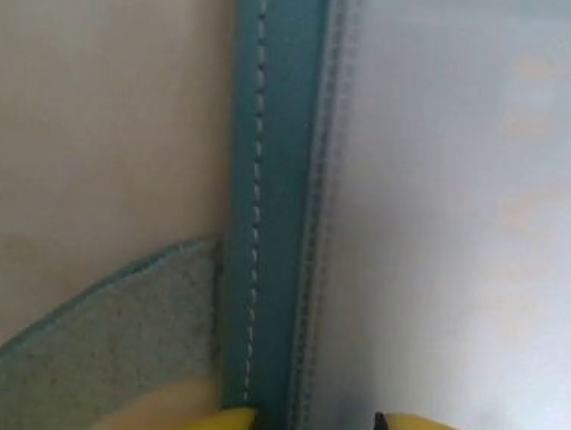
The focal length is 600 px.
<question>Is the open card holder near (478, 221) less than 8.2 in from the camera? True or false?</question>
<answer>True.</answer>
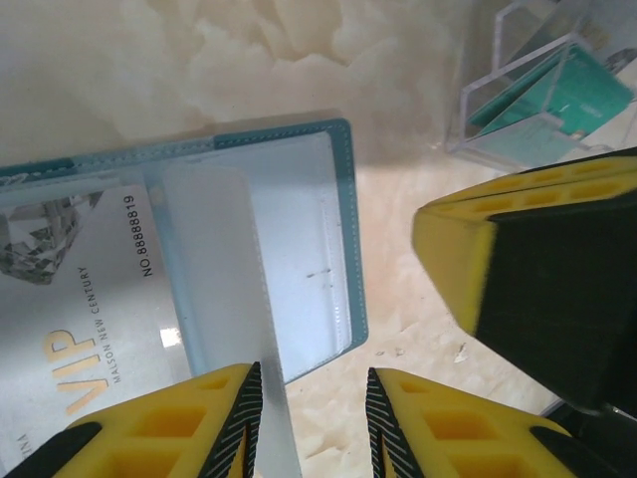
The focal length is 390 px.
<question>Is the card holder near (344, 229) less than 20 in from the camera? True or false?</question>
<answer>True.</answer>
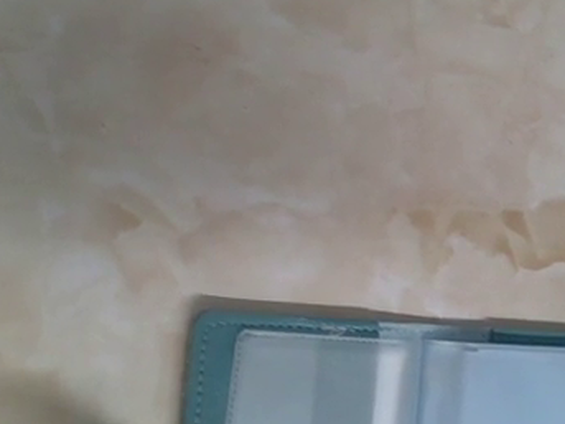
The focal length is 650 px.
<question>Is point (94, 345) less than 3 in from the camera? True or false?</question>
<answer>False.</answer>
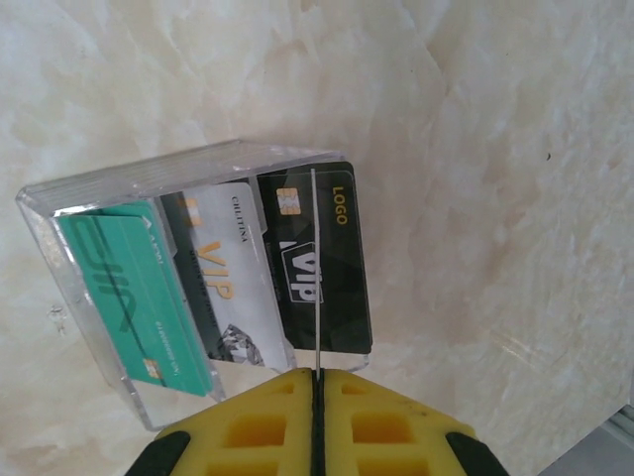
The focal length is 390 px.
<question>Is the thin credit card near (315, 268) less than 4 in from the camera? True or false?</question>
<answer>False.</answer>
